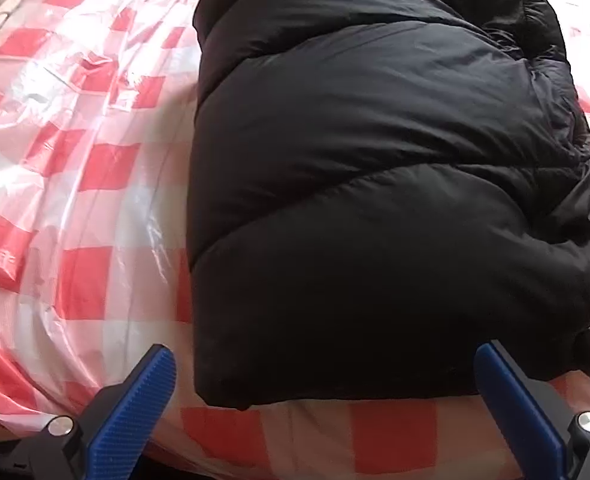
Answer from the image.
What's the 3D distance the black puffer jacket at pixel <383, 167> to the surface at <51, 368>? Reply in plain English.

24.9 centimetres

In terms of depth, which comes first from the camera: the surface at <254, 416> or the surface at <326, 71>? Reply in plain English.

The closer one is the surface at <326, 71>.

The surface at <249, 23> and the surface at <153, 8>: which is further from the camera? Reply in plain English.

The surface at <153, 8> is the more distant one.

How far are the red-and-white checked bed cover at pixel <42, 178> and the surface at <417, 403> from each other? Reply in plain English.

About 34.6 centimetres apart.

